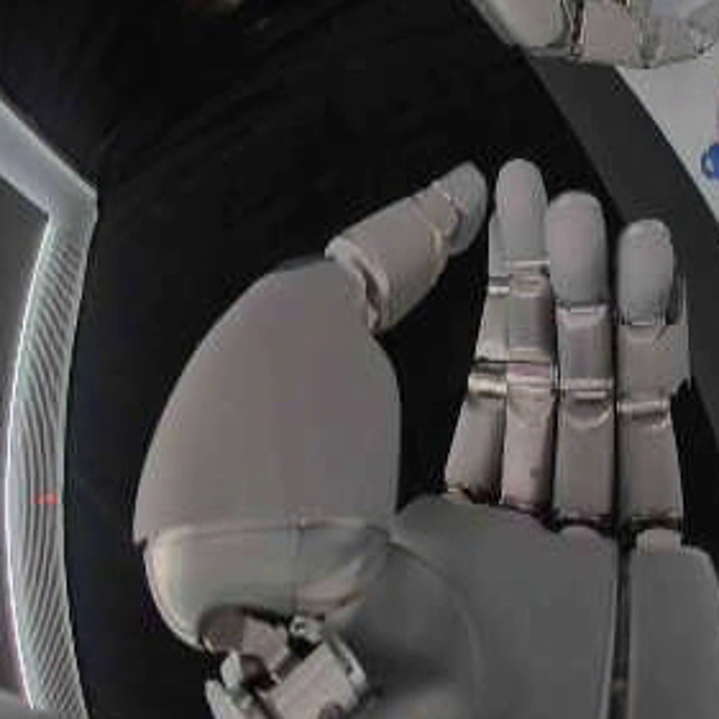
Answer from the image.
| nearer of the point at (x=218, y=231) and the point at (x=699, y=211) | point at (x=699, y=211) |
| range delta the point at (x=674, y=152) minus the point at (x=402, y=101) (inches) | -24.2 |
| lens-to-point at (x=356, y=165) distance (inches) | 31.8 |
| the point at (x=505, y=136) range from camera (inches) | 25.9 |
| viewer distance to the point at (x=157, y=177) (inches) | 47.6 |
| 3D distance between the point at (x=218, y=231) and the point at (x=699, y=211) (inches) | 42.6 |
